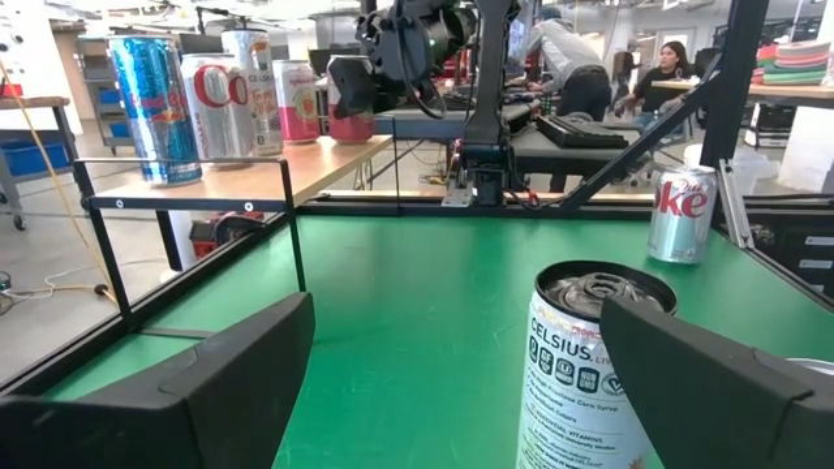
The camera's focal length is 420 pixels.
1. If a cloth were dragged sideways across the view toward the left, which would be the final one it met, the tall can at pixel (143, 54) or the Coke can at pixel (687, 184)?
the tall can
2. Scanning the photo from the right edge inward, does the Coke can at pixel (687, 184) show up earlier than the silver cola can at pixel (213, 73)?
yes
